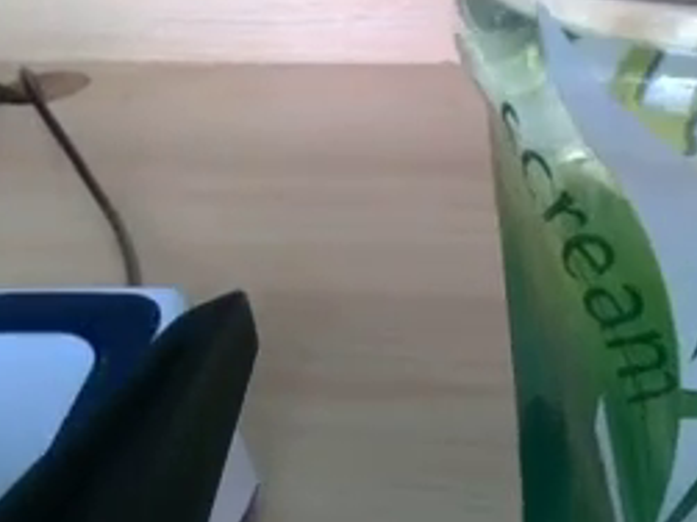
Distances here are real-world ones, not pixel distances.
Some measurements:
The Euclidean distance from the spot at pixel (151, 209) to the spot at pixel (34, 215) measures 5cm.
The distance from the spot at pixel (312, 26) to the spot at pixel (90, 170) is 16cm.
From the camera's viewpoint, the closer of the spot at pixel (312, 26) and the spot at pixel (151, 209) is the spot at pixel (151, 209).
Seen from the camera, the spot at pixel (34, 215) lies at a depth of 46cm.
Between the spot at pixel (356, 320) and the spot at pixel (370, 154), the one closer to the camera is the spot at pixel (356, 320).
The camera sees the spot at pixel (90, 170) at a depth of 49cm.
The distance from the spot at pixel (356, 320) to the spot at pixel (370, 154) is 14cm.
